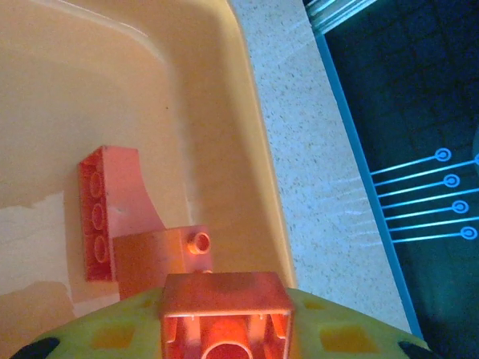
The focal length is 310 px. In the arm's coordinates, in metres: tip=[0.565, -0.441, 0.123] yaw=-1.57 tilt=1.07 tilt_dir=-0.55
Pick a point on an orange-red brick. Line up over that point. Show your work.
Orange-red brick: pixel (226, 298)
Where the gripper would land: (226, 306)
Error right in the picture ≈ -0.011 m
Error up in the picture ≈ 0.002 m
Picture right, in the arm's axes = (cos(yaw), sin(yaw)) = (cos(-1.57), sin(-1.57)) = (0.001, -1.000)
Picture up, in the arm's axes = (-sin(yaw), cos(yaw)) = (1.000, 0.001)
Move = error right × picture right + error up × picture up = -0.011 × (0.001, -1.000) + 0.002 × (1.000, 0.001) = (0.002, 0.011) m
New position = tip + move = (0.565, -0.441) + (0.002, 0.011) = (0.567, -0.430) m
Length of the move = √(0.002² + 0.011²) = 0.011 m
Lined up already (within 0.02 m)? 0.011 < 0.02, so yes
